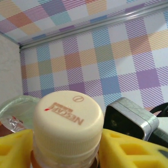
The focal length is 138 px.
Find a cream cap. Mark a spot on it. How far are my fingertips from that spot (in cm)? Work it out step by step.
Where the fingertips would meet: pixel (65, 136), depth ≈ 9.3 cm
Cream cap: pixel (66, 117), depth ≈ 6.4 cm
Forward = object depth - fingertip depth = 6.4 - 9.3 = -2.9 cm
Right of the fingertips ≈ 0.0 cm
Down from the fingertips ≈ -2.0 cm
Distance = √(forward² + right² + down²) = √((-2.9)² + 0.0² + (-2.0)²) = 3.5 cm
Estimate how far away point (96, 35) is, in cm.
76.3
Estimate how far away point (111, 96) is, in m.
0.704
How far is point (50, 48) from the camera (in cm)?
84.0
